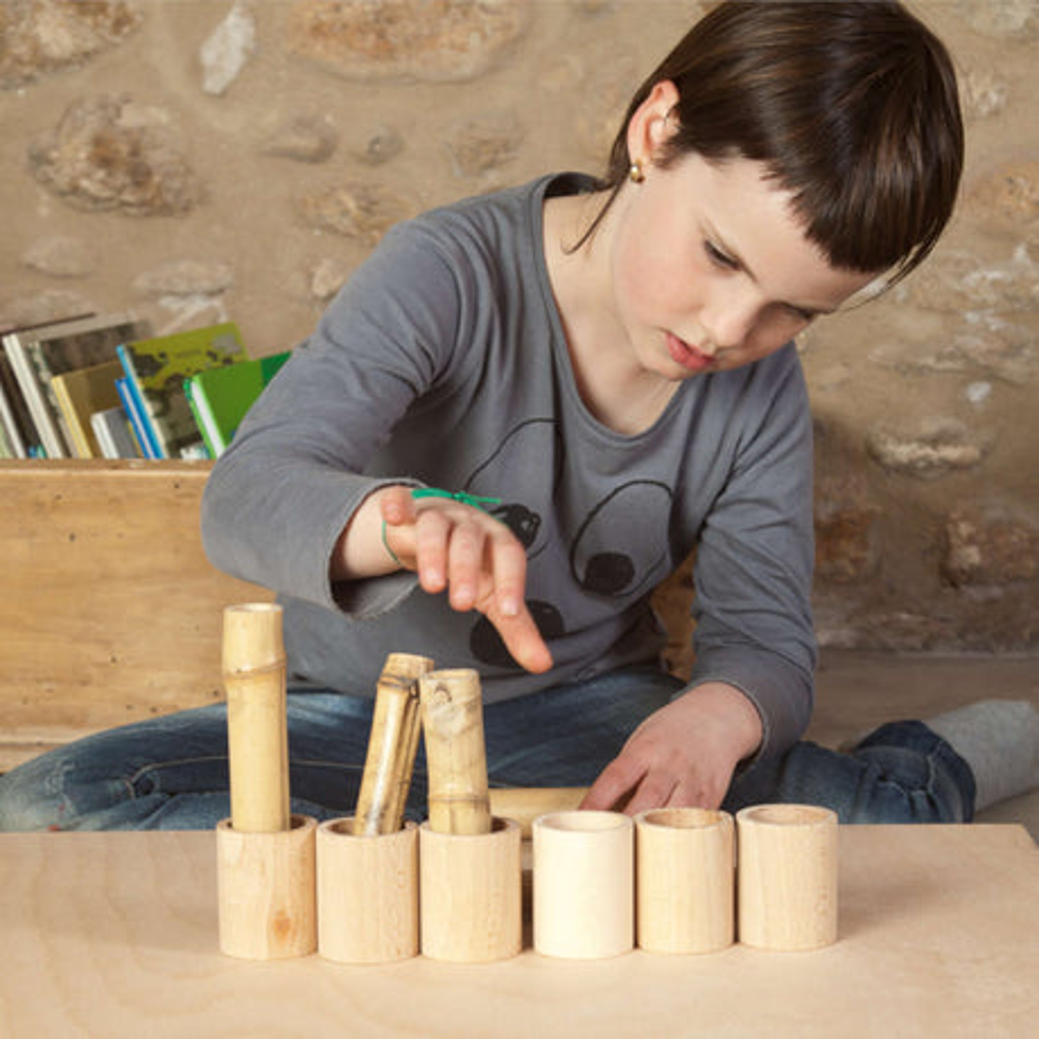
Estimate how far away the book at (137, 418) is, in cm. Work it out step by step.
Endpoints: (119, 378), (153, 459)
True size ≈ 11.0 cm
Size in pixels = √((153 - 119)² + (459 - 378)²) = 88 px
Focal length ≈ 1420 px
Depth = focal length · true size / size in pixels = 1420 · 11.0 / 88 = 177.5 cm
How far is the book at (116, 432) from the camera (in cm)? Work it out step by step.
Endpoints: (106, 409), (123, 459)
True size ≈ 6.5 cm
Size in pixels = √((123 - 106)² + (459 - 409)²) = 53 px
Depth = focal length · true size / size in pixels = 1420 · 6.5 / 53 = 174.2 cm
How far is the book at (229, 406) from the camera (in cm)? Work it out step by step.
Endpoints: (285, 352), (212, 458)
True size ≈ 15.7 cm
Size in pixels = √((285 - 212)² + (458 - 352)²) = 129 px
Depth = focal length · true size / size in pixels = 1420 · 15.7 / 129 = 172.8 cm
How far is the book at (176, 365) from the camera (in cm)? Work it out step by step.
Endpoints: (140, 340), (177, 458)
True size ≈ 15.5 cm
Size in pixels = √((177 - 140)² + (458 - 340)²) = 124 px
Depth = focal length · true size / size in pixels = 1420 · 15.5 / 124 = 177.5 cm
